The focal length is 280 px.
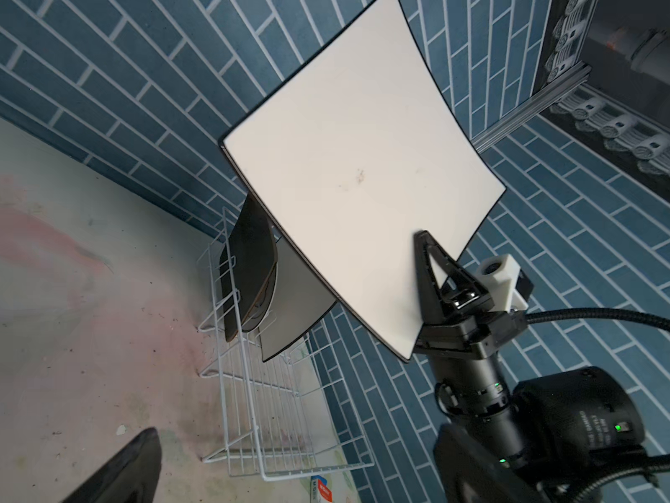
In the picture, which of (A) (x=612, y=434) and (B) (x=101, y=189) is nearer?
(A) (x=612, y=434)

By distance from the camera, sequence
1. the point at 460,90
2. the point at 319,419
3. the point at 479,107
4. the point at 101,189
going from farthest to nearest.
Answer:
the point at 479,107, the point at 460,90, the point at 319,419, the point at 101,189

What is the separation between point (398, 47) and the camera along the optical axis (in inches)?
9.99

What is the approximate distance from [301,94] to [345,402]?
29.28 inches

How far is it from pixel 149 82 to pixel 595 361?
37.14 inches

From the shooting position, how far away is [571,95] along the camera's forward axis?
84.8 cm

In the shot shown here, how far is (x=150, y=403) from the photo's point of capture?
318mm

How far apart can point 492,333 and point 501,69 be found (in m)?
0.72

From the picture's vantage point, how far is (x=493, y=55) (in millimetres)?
694

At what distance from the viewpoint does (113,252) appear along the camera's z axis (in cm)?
39.1

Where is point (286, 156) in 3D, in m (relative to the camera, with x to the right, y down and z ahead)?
(-0.034, -0.057, 0.187)

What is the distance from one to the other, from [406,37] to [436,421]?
688 millimetres

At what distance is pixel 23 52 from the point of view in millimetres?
340

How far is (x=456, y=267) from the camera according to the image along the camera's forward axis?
0.842 feet

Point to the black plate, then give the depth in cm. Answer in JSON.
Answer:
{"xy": [250, 261], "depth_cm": 44.7}

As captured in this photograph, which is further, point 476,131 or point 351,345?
point 476,131

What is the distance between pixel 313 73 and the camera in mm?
205

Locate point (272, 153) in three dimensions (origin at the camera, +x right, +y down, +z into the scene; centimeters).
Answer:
(-4.2, -5.8, 18.1)
